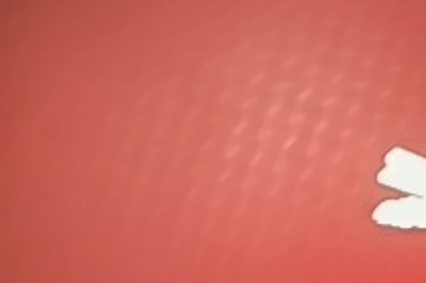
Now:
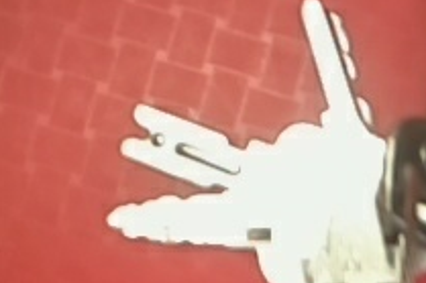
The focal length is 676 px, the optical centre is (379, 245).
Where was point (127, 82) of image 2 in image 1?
[383, 139]
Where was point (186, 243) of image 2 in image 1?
[414, 227]
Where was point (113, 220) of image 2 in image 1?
[374, 215]
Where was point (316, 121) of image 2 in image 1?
out of view
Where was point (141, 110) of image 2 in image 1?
[391, 154]
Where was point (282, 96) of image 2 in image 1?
out of view
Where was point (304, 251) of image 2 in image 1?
out of view
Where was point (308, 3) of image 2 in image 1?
out of view
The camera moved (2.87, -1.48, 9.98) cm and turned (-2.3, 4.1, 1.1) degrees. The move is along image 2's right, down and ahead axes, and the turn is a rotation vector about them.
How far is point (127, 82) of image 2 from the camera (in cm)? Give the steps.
Match in image 1: (383, 139)
Lens distortion: small
Corrected for the turn = (383, 139) rotated by (2.3, -4.1, -1.1) degrees = (332, 111)
Shift in x = 332 - 127 = 205 px
Pixels from centre = 332 - 379 = -47 px
Depth = (focal length · move right - pixels from centre · move ahead) / shift = (676 · 2.87 - (-47) · 9.98) / 205 = (1940.12 - (-469.06)) / 205 = 2409.18 / 205 = 11.8 cm
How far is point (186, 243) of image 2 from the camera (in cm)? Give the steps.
Match in image 1: (414, 227)
Lens distortion: small
Corrected for the turn = (414, 227) rotated by (2.3, -4.1, -1.1) degrees = (365, 200)
Shift in x = 365 - 186 = 179 px
Pixels from centre = 365 - 379 = -14 px
Depth = (focal length · move right - pixels from centre · move ahead) / shift = (676 · 2.87 - (-14) · 9.98) / 179 = (1940.12 - (-139.72)) / 179 = 2079.84 / 179 = 11.6 cm
